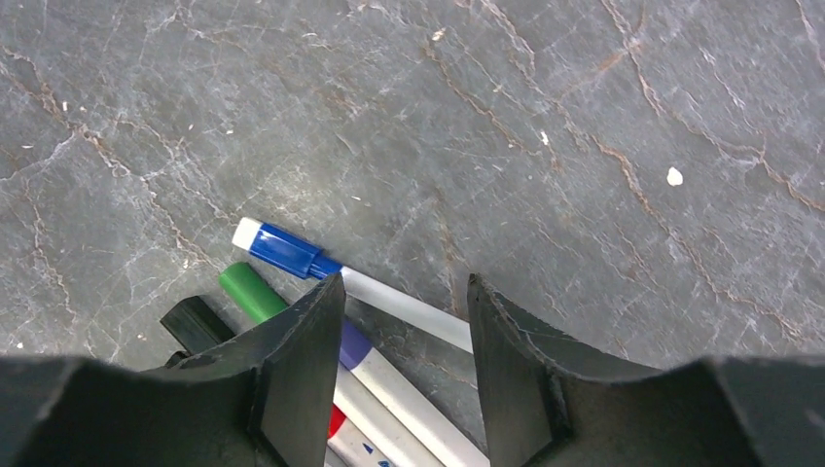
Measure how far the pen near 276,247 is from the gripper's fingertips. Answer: 2.0 in
